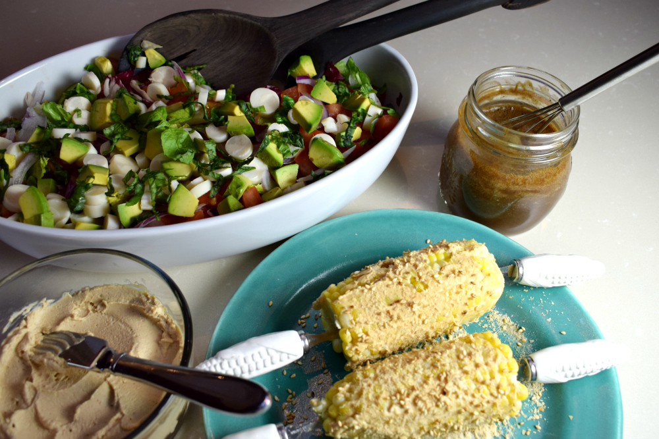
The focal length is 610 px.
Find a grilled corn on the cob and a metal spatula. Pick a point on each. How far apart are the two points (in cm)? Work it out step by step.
Grilled corn on the cob: at (410, 299), depth ≈ 34.1 cm
Metal spatula: at (161, 374), depth ≈ 29.0 cm
Gap in the image plane ≈ 12.8 cm
Depth gap = 34.1 - 29.0 = 5.1 cm
Total distance = √(gap in the image plane² + depth gap²) = √(12.8² + 5.1²) = 13.8 cm
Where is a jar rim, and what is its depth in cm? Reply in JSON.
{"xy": [538, 77], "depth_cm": 40.8}
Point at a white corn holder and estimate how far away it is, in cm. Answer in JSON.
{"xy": [257, 355], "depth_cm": 31.8}
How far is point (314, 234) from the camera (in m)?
0.390
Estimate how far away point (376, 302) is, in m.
0.338
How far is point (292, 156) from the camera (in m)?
0.398
